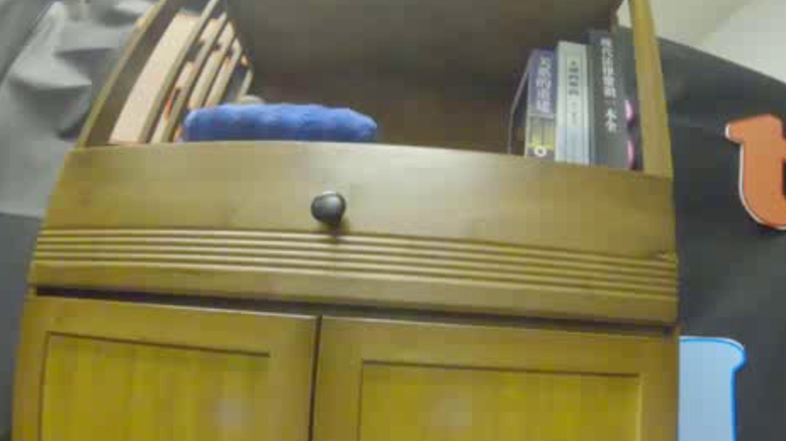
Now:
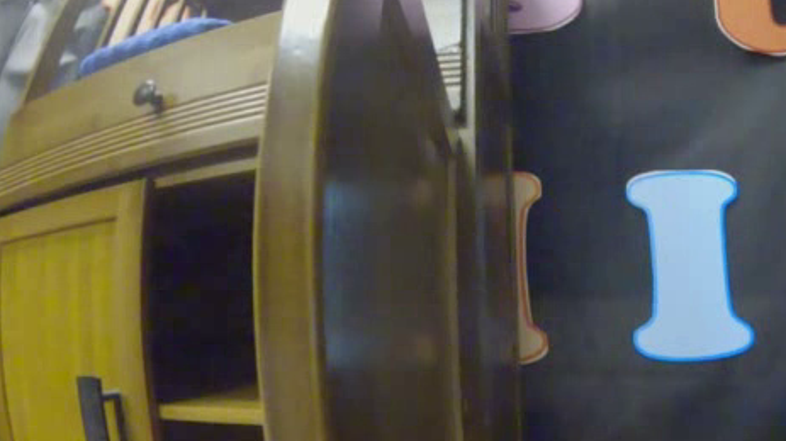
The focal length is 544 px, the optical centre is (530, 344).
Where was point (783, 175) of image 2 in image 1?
[780, 343]
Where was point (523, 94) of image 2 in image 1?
hidden
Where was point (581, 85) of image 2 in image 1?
hidden
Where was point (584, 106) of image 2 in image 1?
hidden
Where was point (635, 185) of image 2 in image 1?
hidden
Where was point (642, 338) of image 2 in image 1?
out of view
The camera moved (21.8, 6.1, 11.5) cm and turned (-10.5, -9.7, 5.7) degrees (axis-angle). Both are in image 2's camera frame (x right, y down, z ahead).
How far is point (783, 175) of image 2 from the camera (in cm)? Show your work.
In image 1: (780, 343)
Lens distortion: too large to triangulate
Depth by eye ~ 71.0 cm
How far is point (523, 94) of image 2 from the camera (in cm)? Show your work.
In image 1: hidden, so can't triangulate
Depth by eye ~ 73.8 cm
